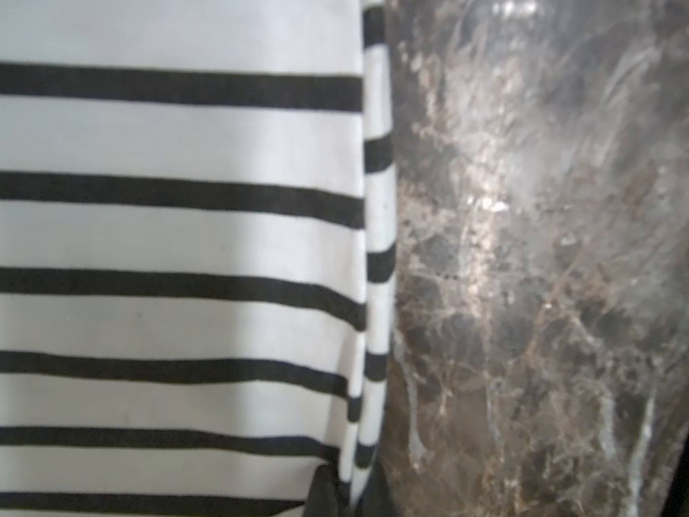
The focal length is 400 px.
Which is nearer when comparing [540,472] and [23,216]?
[23,216]

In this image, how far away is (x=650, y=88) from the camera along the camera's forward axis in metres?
0.076

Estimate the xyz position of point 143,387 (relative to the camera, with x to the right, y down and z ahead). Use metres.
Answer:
(-0.045, 0.027, 0.090)

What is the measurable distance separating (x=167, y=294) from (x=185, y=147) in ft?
0.094

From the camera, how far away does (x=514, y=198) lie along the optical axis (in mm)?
82

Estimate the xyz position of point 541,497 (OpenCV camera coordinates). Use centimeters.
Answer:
(5.0, 5.7, 10.1)

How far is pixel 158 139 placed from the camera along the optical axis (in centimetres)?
7.5

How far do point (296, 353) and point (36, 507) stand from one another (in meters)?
0.076

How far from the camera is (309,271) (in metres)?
0.082

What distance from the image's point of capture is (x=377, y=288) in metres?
0.082

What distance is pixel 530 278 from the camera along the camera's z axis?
86mm

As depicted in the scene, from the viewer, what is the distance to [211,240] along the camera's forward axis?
81 millimetres

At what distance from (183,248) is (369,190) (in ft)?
0.128

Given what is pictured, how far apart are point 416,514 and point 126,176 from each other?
10.1 centimetres

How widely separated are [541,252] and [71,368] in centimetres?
10.5

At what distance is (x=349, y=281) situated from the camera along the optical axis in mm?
82

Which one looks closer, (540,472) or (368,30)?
(368,30)

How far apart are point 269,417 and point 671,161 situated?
99 millimetres

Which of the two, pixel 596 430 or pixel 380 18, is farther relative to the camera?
pixel 596 430

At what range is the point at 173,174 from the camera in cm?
7.7

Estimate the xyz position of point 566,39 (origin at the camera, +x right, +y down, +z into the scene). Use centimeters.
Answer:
(4.1, -3.8, 7.4)
